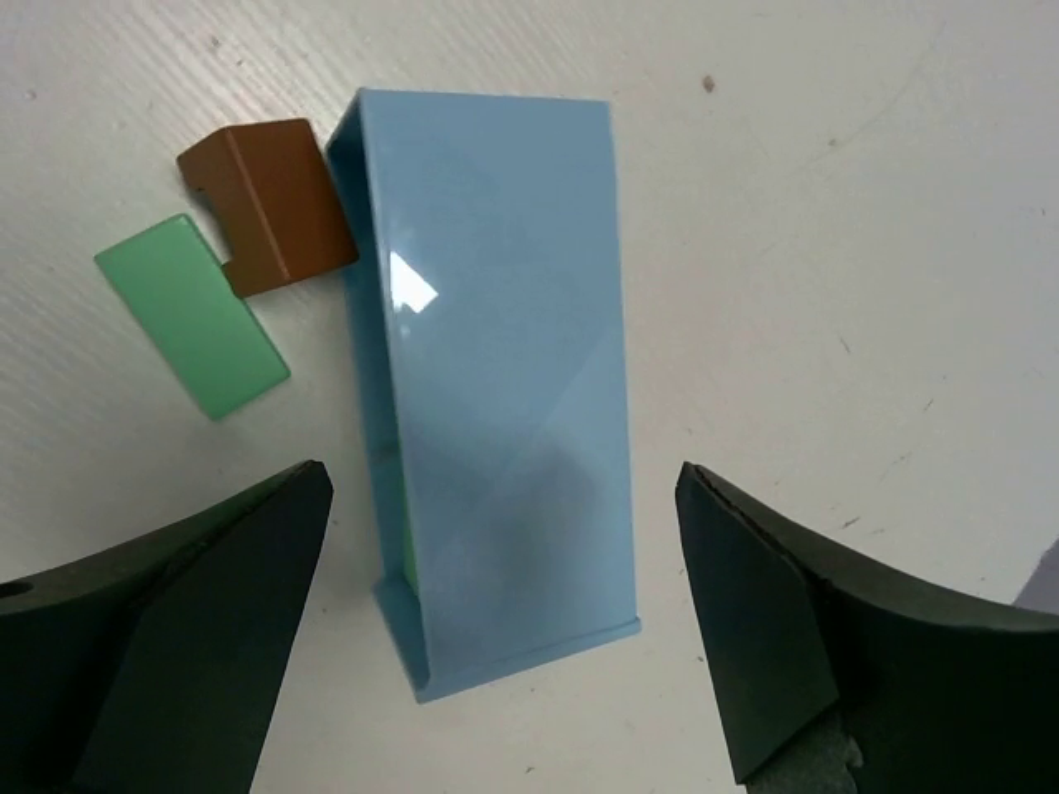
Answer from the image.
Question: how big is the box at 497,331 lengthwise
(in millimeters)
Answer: The physical length of the box at 497,331 comes to roughly 164 millimeters.

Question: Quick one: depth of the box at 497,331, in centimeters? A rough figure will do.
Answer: The range from the camera to the box at 497,331 is 18 centimeters.

